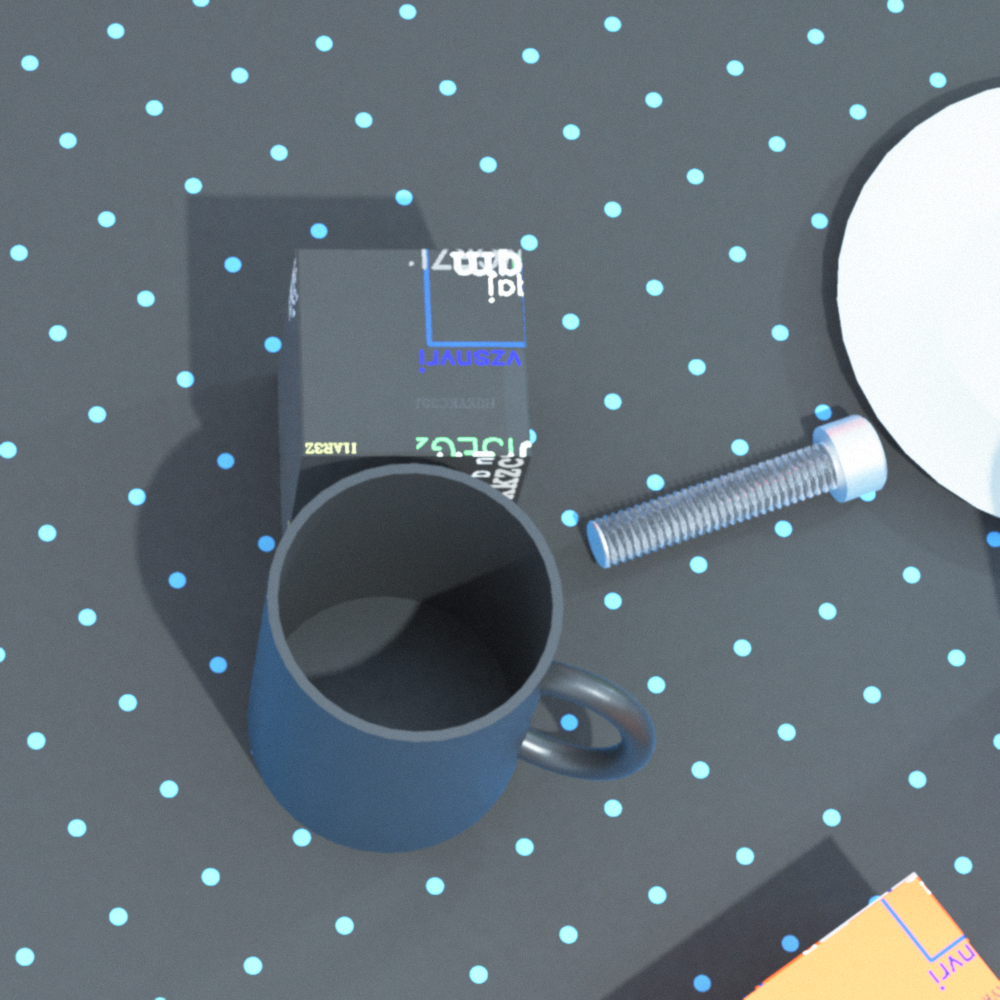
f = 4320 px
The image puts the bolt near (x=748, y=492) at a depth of 4 feet.
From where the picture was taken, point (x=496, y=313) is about 4 feet away.
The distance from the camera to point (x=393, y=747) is 4 feet.
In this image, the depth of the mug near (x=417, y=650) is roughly 4 feet.
